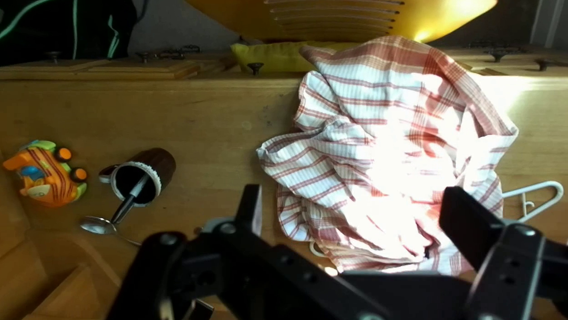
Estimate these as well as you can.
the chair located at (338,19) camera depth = 22.4 inches
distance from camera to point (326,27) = 24.0 inches
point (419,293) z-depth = 3.4 inches
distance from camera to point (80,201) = 24.6 inches
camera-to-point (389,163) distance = 19.4 inches
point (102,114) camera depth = 21.8 inches
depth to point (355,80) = 19.1 inches
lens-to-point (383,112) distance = 19.0 inches
